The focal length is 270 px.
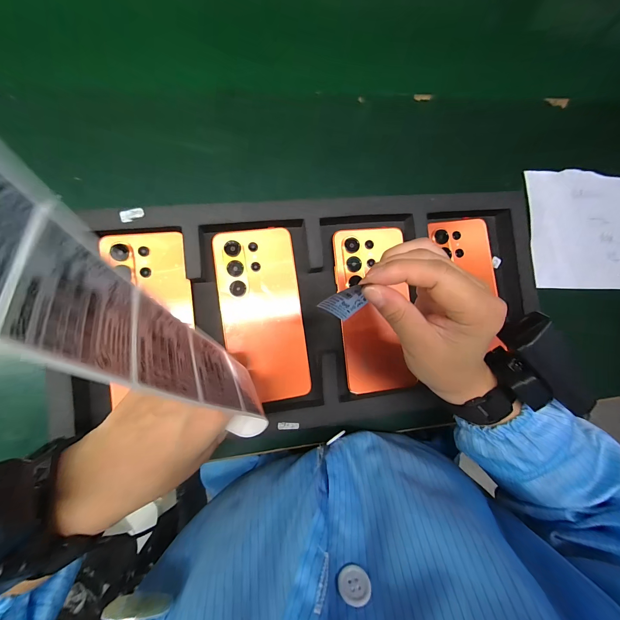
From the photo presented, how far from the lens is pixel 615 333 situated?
1.160 feet

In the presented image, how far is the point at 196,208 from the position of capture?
25.6 centimetres

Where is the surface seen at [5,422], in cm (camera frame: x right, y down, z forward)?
(-28.3, 10.5, 25.4)

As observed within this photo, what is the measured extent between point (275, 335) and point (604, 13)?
5.469 ft

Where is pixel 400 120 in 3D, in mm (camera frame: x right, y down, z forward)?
(105, -222, 320)

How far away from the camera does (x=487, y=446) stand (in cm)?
21.3

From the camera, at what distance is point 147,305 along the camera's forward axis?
10.7 cm

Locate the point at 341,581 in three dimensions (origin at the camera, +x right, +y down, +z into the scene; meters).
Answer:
(0.019, 0.168, 0.169)

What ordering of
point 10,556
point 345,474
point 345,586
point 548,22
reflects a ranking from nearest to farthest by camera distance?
point 10,556 → point 345,586 → point 345,474 → point 548,22

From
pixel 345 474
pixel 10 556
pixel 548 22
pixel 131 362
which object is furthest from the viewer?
pixel 548 22

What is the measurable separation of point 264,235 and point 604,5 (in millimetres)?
1598

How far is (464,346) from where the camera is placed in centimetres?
16.5

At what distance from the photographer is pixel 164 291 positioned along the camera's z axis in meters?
0.262

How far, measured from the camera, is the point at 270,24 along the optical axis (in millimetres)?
841

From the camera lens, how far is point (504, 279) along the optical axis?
12.52 inches

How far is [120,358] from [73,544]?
132 mm

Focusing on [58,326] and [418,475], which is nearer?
[58,326]

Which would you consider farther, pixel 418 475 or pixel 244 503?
pixel 418 475

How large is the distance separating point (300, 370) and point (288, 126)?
0.895 feet

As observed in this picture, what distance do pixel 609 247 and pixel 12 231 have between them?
542mm

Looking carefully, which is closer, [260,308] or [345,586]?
[345,586]

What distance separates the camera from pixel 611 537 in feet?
0.606

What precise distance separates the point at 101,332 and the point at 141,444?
11.6cm
